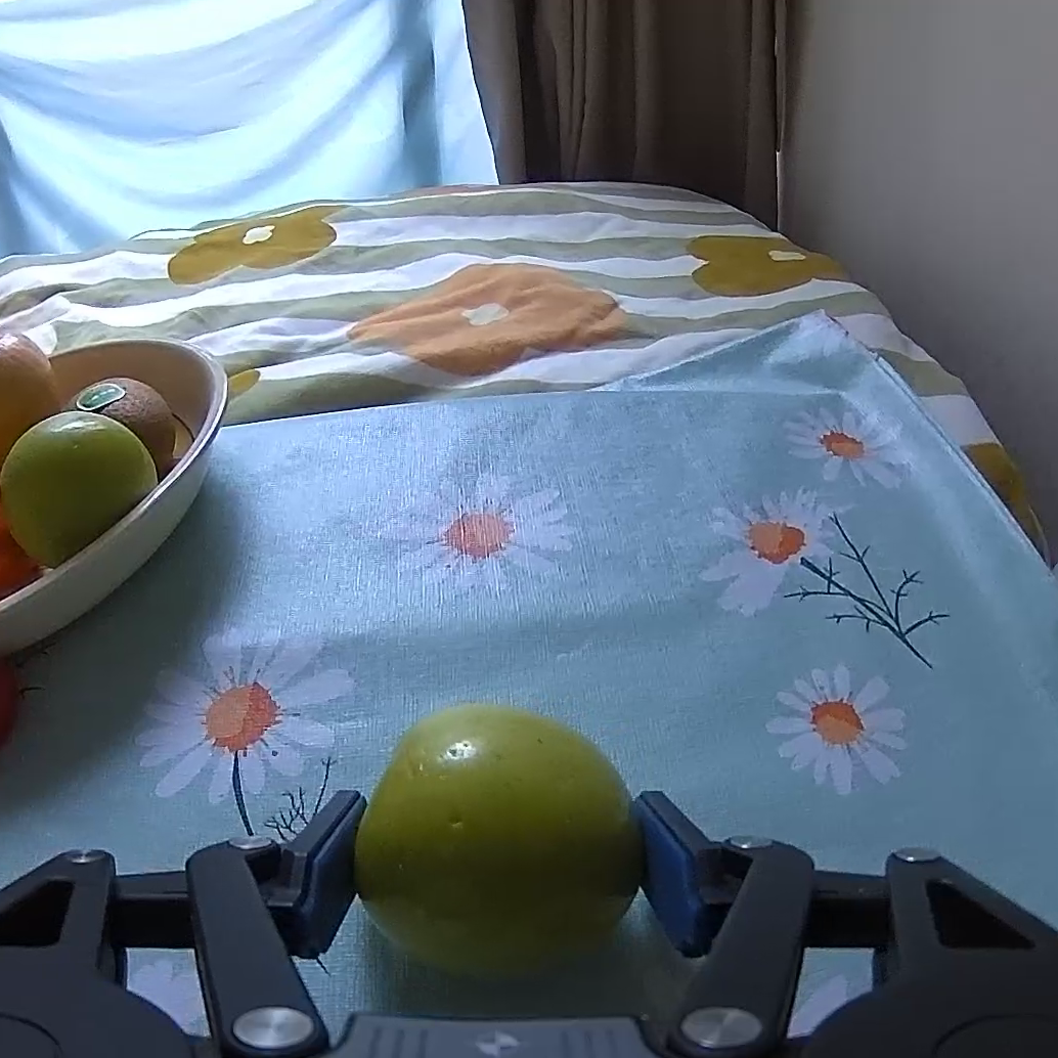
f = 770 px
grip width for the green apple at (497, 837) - 4.7 cm.
